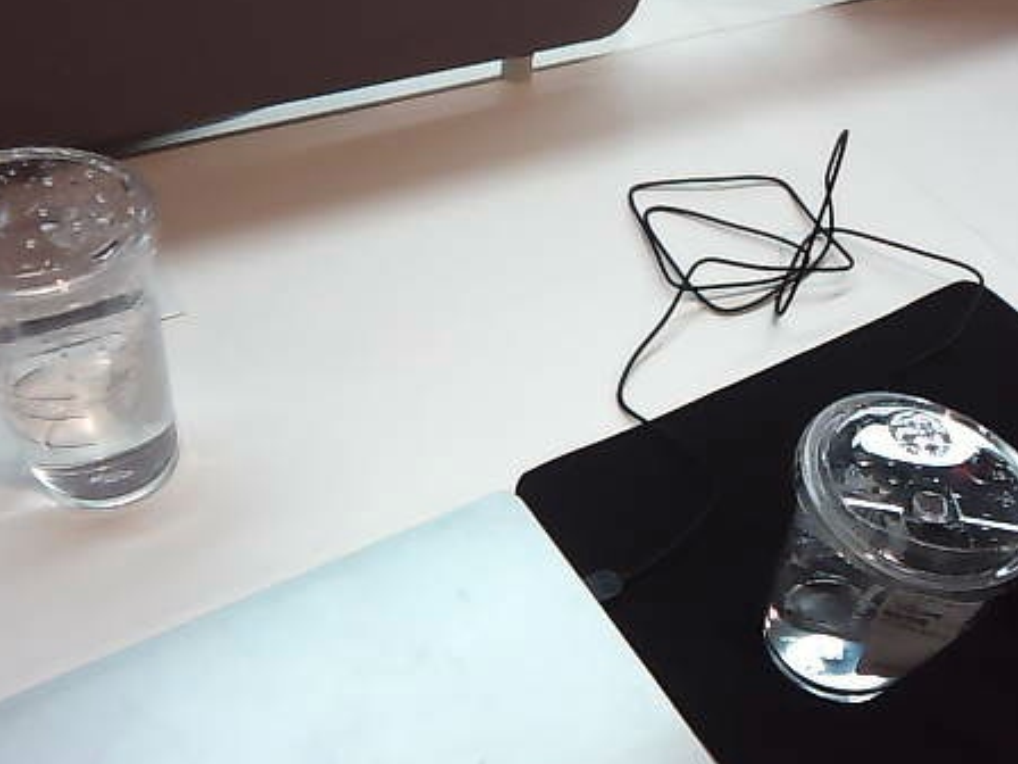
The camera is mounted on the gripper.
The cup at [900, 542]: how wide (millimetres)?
Approximately 130 mm
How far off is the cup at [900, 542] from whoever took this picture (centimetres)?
Approximately 37.9 cm
